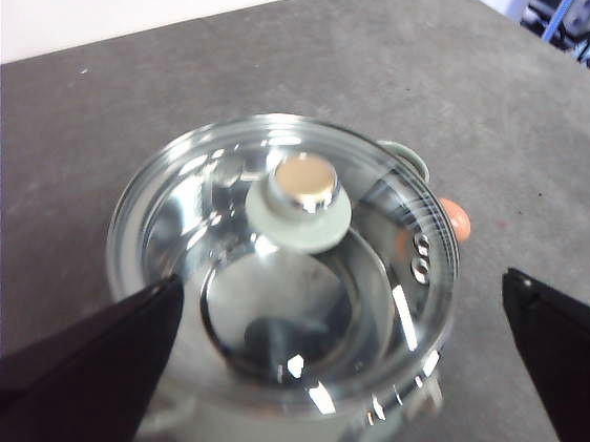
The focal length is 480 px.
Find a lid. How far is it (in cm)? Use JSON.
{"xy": [311, 248], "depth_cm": 29.8}
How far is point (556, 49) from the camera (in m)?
0.894
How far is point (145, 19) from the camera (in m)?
0.684
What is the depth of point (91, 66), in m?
0.621
